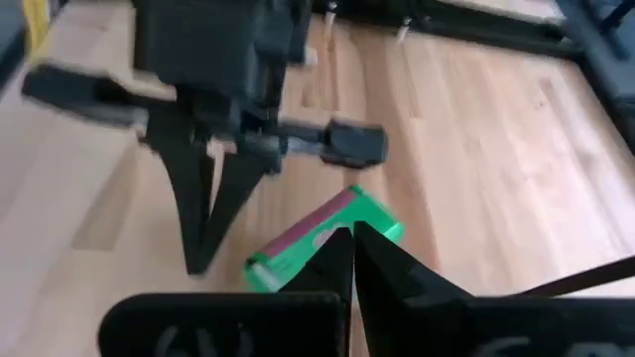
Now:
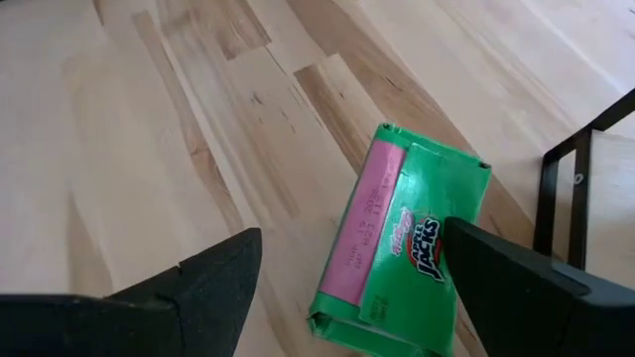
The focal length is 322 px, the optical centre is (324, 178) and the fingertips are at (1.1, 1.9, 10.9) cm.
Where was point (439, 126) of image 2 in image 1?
[418, 230]
